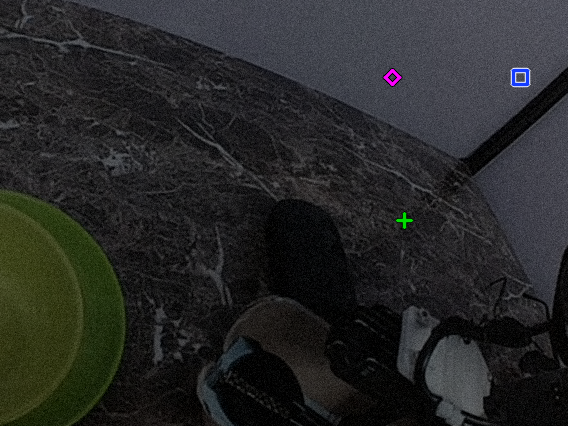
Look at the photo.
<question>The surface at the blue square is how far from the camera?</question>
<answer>Around 29.4 inches.</answer>
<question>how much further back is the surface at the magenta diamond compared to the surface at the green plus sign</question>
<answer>Around 5.5 inches.</answer>
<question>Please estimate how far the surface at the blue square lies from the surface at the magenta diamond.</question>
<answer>Around 11.5 inches.</answer>
